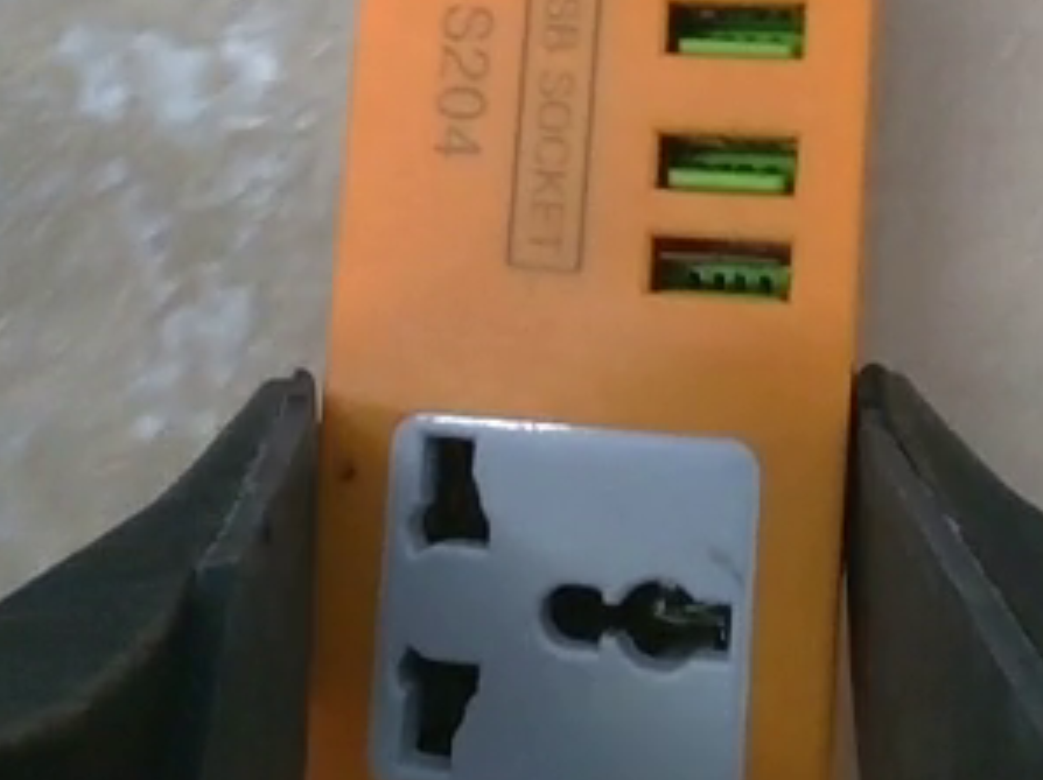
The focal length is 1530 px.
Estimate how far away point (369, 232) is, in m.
0.14
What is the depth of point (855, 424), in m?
0.13
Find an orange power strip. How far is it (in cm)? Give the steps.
Position in the image: (610, 106)
Endpoints: (326, 369), (846, 396)
Size in the image = sqrt((846 - 326)**2 + (396 - 369)**2) = 521 px
Physical size ~ 4.7 cm
Distance from the camera = focal length * physical size / size in the image = 1530 * 4.7 / 521 = 13.8 cm
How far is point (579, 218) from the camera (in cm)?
13.7
